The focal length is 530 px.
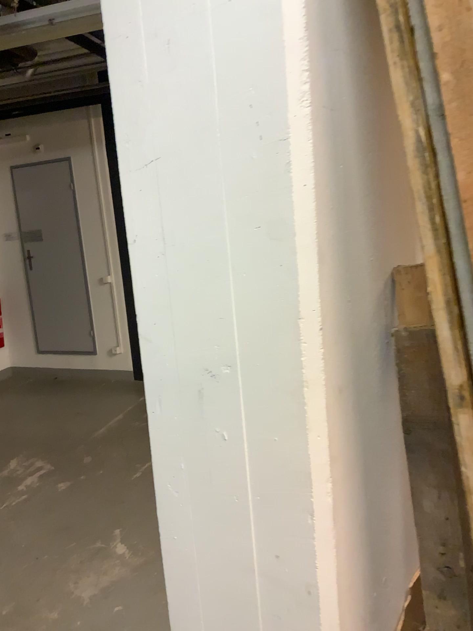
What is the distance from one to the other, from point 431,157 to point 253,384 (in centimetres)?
42

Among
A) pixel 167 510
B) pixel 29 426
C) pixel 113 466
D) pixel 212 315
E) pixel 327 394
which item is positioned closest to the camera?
pixel 327 394

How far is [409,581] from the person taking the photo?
107cm

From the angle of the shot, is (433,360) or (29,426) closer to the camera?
(433,360)

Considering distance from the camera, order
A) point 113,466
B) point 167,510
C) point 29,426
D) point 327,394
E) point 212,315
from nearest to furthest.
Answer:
point 327,394
point 212,315
point 167,510
point 113,466
point 29,426

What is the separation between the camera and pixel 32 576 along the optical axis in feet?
8.20

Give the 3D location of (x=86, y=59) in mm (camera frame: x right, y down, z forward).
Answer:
(-1071, -1790, 3775)

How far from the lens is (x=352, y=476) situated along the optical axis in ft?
2.80

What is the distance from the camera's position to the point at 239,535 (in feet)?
2.99

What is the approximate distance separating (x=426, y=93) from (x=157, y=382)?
642 millimetres

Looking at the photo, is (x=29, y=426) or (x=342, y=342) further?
(x=29, y=426)

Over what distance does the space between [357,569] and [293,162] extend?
0.68 m

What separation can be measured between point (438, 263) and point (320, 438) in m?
0.31

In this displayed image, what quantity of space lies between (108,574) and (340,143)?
2364 millimetres

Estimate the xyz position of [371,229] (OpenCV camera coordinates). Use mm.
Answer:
(228, -132, 878)

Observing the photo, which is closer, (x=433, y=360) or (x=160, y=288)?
(x=433, y=360)

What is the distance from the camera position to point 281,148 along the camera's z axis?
2.38 ft

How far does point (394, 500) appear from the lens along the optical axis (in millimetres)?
1018

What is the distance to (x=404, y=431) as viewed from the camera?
0.94 m

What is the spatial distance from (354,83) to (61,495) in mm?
3134

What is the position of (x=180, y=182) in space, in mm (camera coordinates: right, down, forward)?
(-90, -205, 854)

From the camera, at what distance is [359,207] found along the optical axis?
2.76ft

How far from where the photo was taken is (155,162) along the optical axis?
34.7 inches
